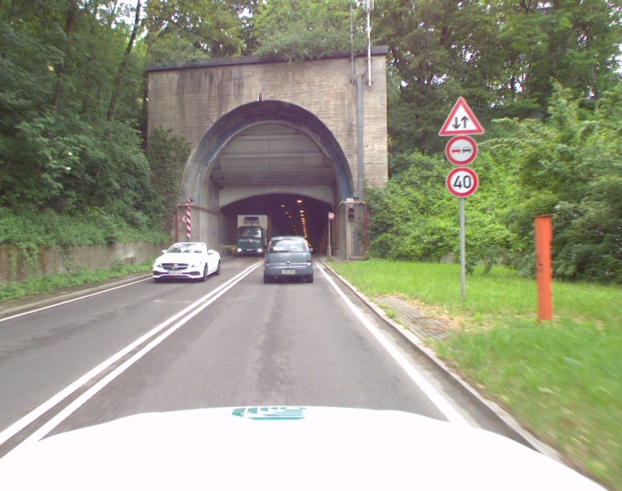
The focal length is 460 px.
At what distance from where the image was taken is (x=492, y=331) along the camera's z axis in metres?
5.91

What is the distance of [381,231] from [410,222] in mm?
1965

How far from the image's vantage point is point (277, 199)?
147 feet

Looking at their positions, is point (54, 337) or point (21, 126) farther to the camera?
point (21, 126)

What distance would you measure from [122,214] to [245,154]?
1154cm

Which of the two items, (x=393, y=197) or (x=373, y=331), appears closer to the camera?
(x=373, y=331)

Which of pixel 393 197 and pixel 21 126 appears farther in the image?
pixel 393 197

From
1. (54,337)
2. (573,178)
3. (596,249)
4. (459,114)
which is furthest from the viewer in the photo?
(573,178)

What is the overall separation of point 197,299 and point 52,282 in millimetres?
4672

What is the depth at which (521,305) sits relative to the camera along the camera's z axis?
886cm

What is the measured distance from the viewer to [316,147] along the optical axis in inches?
1330

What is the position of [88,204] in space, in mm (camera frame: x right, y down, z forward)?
(-10489, -1908, 20469)

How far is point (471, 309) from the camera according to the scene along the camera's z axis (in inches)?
347

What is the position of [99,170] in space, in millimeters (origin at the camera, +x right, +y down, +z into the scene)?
(-9673, -3377, 19809)

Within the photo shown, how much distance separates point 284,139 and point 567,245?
23.3m

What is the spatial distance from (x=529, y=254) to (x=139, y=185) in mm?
22130

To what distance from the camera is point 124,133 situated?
17957 millimetres

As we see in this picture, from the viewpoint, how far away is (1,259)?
1158 cm

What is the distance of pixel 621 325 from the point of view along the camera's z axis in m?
6.52

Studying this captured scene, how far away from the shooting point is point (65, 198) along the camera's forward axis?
2062cm

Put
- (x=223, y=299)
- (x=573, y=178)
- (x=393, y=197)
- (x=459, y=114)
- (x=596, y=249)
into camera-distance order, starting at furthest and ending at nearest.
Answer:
(x=393, y=197) → (x=573, y=178) → (x=596, y=249) → (x=223, y=299) → (x=459, y=114)

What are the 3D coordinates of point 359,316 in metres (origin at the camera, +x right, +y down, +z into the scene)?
(0.86, 1.32, 8.93)

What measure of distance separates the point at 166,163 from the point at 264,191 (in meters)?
10.6
